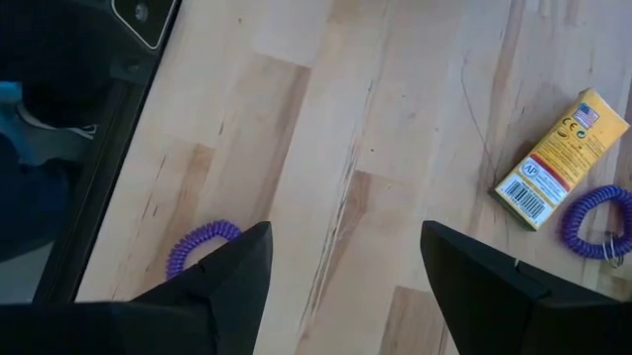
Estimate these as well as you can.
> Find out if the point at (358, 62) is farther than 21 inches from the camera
no
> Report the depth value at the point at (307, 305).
7.7 inches
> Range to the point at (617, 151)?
8.6 inches
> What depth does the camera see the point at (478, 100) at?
8.5 inches
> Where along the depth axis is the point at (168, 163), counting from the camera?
7.9 inches
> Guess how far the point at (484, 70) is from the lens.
8.6 inches
